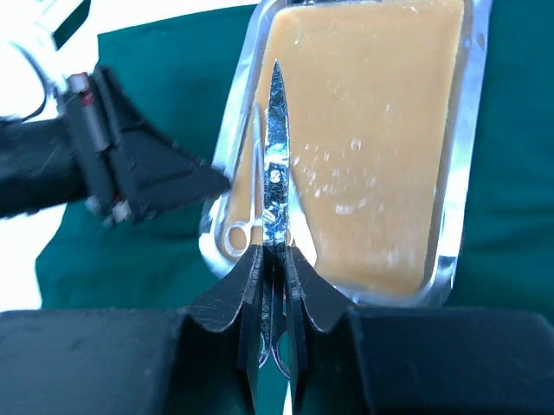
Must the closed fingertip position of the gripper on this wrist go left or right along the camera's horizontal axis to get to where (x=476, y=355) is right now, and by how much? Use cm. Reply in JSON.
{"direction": "right", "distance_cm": 2.1}

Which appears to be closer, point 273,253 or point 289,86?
point 273,253

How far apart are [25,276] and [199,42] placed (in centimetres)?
31.5

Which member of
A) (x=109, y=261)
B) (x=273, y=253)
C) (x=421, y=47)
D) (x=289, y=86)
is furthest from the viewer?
(x=109, y=261)

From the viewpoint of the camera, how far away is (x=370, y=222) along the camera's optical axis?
24.2cm

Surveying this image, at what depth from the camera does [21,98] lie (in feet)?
1.414

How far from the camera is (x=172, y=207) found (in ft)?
0.797

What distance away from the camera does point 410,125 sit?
243 mm

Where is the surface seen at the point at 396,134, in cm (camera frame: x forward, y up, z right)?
(24.6, 5.2, 8.8)

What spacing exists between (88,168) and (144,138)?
0.132 feet

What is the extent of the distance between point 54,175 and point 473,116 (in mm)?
270

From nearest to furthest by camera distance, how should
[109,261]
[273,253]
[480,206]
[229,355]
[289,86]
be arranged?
[229,355] → [273,253] → [480,206] → [289,86] → [109,261]

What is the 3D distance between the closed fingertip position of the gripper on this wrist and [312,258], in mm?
109

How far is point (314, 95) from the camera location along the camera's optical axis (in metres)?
0.276

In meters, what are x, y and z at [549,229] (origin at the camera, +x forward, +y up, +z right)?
(0.203, -0.014, 0.165)

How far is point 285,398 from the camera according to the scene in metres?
0.248

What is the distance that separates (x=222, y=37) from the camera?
32.5cm

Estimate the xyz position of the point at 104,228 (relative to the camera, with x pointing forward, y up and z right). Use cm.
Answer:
(33.5, -2.2, -16.9)

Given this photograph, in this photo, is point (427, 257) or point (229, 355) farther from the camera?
point (427, 257)

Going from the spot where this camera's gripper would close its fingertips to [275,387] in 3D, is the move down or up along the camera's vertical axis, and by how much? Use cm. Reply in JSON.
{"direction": "down", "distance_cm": 11.6}

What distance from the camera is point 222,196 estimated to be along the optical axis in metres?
0.283

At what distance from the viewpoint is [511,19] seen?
233mm

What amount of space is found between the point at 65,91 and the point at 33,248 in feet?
0.823

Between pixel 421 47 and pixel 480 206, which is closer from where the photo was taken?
pixel 480 206

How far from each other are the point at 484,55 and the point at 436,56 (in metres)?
0.030

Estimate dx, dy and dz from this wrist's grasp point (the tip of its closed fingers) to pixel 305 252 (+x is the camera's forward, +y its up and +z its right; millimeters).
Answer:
(106, -16, 25)

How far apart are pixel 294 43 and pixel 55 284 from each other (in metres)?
0.335
